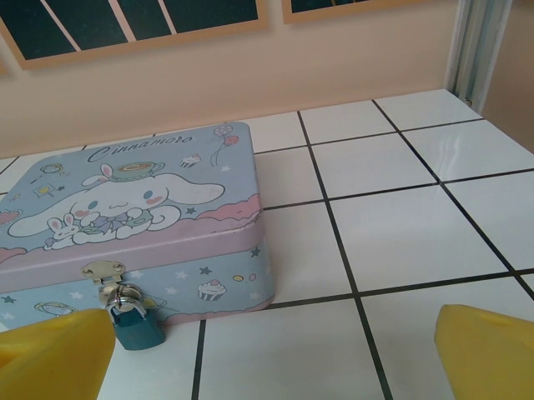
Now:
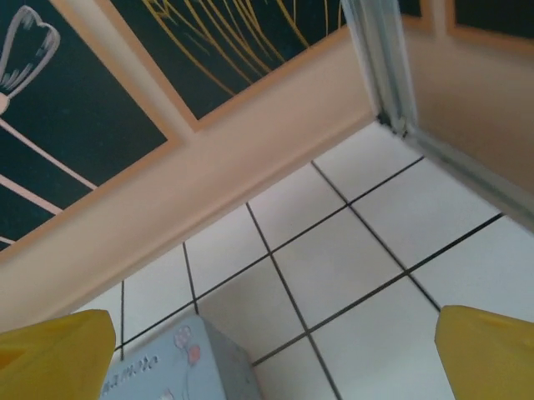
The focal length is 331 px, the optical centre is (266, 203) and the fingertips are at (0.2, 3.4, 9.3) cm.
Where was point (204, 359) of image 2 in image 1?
[241, 144]
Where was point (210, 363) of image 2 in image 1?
[246, 146]
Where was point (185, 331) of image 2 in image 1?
[227, 128]
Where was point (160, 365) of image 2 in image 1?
[194, 141]
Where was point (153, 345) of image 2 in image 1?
[190, 132]
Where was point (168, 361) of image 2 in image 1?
[203, 140]
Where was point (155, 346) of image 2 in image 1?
[192, 132]
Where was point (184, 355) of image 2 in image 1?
[221, 139]
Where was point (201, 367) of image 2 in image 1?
[236, 147]
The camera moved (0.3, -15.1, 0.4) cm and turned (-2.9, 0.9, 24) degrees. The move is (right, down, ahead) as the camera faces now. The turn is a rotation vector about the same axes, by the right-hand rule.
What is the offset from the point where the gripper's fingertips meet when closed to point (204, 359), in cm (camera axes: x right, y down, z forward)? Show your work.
In image 1: (241, 144)
Lens distortion: small
With the camera's turn undone = (241, 144) rotated by (2.9, -0.9, -24) degrees = (210, 144)
Disparity in y = 144 - 359 = -215 px
Pixels from centre = 144 - 203 = -59 px
Depth = (focal length * move down - pixels from centre * move ahead) / disparity = (331 * (-15.1) - (-59) * 0.4) / (-215) = (-4998.1 - (-23.6)) / (-215) = -4974.5 / (-215) = 23.1 cm
Right of the camera ≈ -4.4 cm
Down from the camera ≈ 11.1 cm
Offset = (right, down, depth) - fingertips = (-4.4, 11.1, 23.1) - (0.2, 3.4, 9.3) = (-4.6, 7.7, 13.8) cm
Between the fingers? no
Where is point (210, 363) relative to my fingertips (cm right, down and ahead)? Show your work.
In image 1: (246, 146)
Lens distortion: small
With the camera's turn undone = (246, 146) rotated by (2.9, -0.9, -24) degrees = (216, 143)
Disparity in y = 143 - 363 = -220 px
Pixels from centre = 143 - 203 = -60 px
Depth = (focal length * move down - pixels from centre * move ahead) / disparity = (331 * (-15.1) - (-60) * 0.4) / (-220) = (-4998.1 - (-24)) / (-220) = -4974.1 / (-220) = 22.6 cm
Right of the camera ≈ -3.9 cm
Down from the camera ≈ 11.1 cm
Offset = (right, down, depth) - fingertips = (-3.9, 11.1, 22.6) - (0.2, 3.4, 9.3) = (-4.1, 7.7, 13.3) cm
Between the fingers? no
